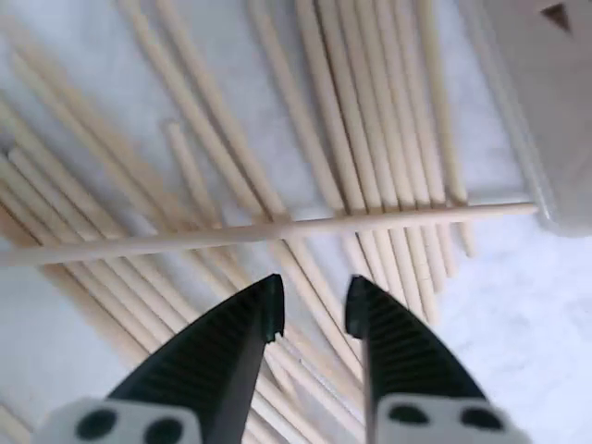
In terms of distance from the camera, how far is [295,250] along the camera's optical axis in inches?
5.95

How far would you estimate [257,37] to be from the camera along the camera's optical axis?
0.138 metres

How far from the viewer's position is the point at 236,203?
14.7 cm

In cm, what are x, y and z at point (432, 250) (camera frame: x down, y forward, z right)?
(1.0, 15.7, 4.8)

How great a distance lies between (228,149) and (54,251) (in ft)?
0.223

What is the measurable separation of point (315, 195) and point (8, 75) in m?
0.105

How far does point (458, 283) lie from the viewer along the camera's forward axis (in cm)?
16.1

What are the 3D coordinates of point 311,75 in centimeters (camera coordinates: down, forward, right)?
(-5.0, 14.3, 0.2)

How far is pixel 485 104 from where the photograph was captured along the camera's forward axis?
15.0 centimetres

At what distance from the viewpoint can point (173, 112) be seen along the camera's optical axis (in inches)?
5.44

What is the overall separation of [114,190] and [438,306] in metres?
0.126

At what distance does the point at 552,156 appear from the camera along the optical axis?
5.95 inches

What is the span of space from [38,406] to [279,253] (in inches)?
4.09

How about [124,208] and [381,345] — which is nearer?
[381,345]

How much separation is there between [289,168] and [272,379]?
0.082 metres

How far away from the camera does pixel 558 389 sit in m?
0.177

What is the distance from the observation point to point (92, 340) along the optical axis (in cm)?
14.9

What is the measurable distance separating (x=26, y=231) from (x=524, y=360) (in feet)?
0.634

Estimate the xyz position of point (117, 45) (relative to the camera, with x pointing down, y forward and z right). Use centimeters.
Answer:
(-5.5, 13.1, -5.8)
